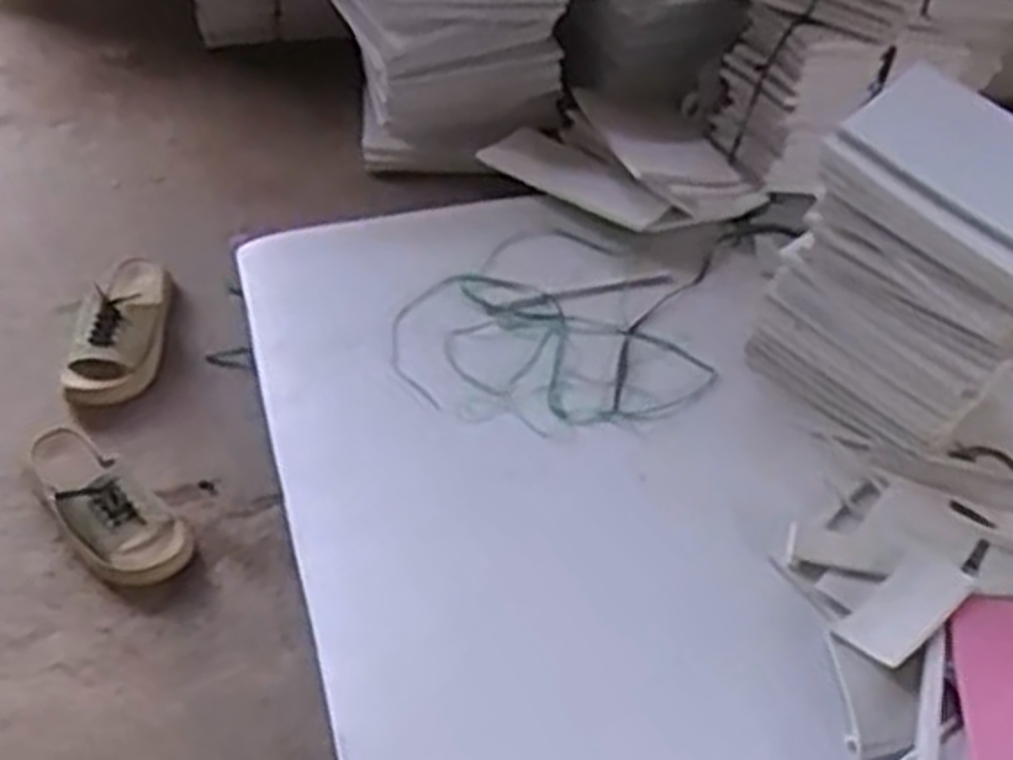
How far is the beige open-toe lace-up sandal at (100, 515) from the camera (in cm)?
135.1
